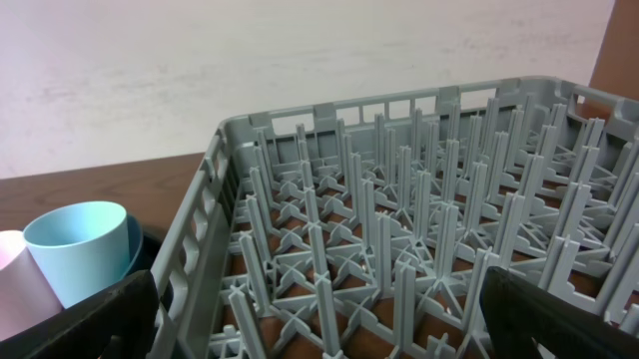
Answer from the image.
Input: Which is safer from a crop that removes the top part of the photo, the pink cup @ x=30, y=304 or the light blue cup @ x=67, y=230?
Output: the pink cup
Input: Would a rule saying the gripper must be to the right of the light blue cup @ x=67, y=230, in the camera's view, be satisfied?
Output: yes
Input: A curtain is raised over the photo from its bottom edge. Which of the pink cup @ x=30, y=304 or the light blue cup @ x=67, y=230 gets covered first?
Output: the pink cup
